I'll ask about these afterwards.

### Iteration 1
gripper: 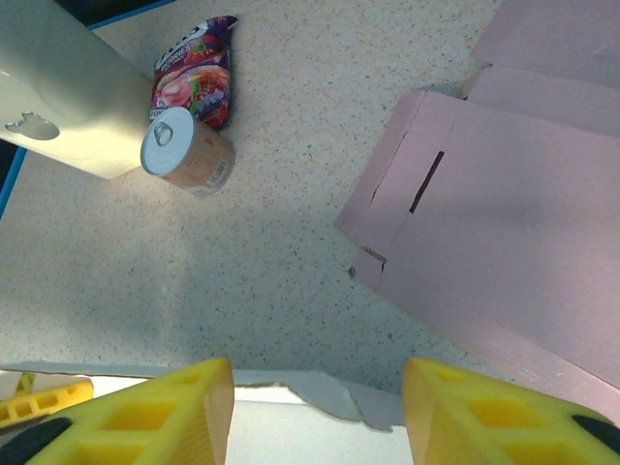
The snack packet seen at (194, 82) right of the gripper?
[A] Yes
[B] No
B

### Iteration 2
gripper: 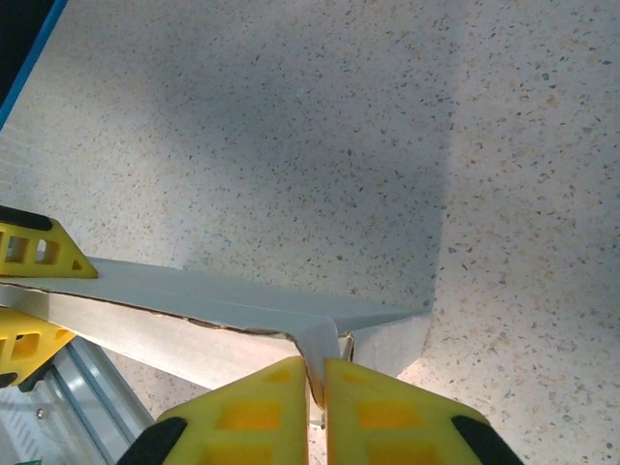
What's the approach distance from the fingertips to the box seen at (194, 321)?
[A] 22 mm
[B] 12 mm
A

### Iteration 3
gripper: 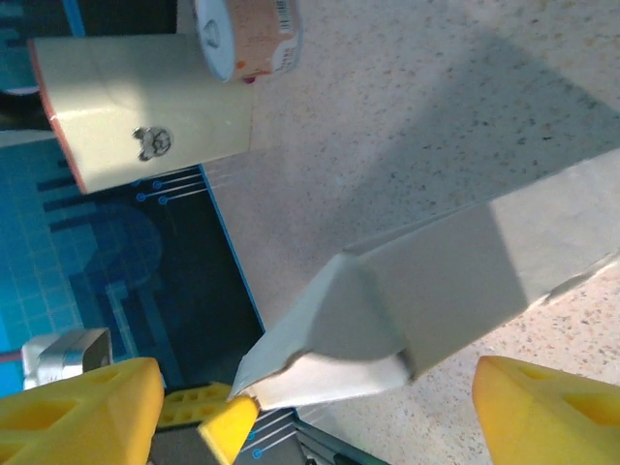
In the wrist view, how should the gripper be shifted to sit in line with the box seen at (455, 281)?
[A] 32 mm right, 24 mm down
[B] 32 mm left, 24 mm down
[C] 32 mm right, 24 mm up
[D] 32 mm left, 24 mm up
C

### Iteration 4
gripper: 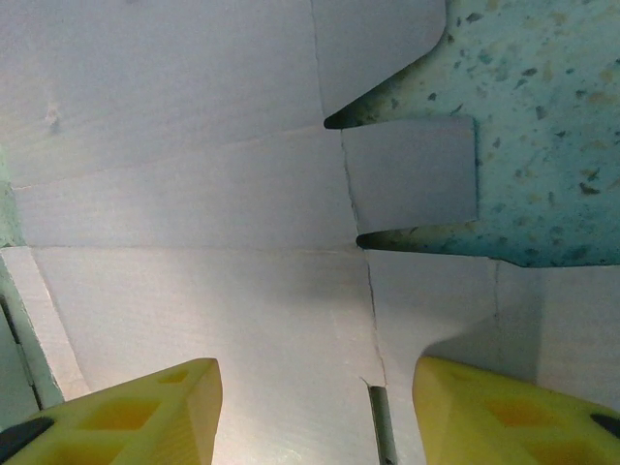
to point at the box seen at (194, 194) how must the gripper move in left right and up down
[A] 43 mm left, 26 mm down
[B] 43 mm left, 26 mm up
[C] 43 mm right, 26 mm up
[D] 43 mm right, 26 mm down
B
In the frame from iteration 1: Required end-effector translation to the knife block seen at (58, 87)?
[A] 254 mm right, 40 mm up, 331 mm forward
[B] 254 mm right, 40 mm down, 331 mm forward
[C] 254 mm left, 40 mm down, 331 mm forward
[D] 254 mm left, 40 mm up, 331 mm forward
D
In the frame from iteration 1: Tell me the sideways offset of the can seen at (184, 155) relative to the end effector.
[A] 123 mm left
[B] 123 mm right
A

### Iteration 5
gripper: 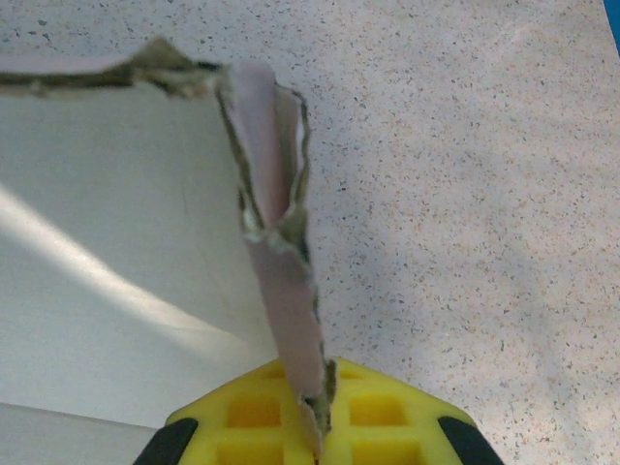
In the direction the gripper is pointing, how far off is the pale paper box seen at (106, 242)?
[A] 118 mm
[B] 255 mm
A

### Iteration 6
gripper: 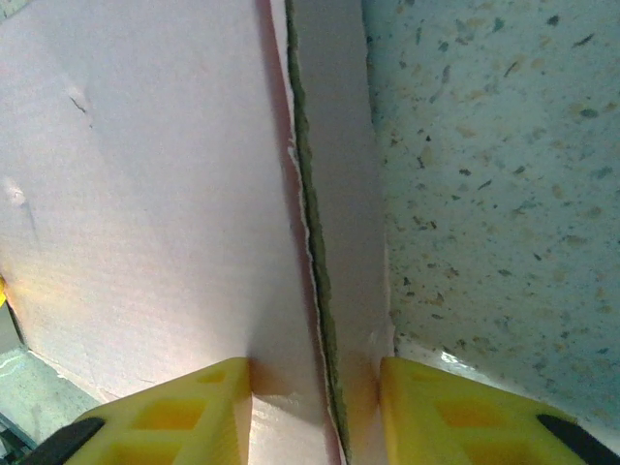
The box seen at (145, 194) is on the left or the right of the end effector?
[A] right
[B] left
B
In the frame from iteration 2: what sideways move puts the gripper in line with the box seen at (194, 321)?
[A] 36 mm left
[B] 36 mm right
A
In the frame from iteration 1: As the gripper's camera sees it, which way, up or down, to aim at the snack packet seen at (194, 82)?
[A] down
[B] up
B
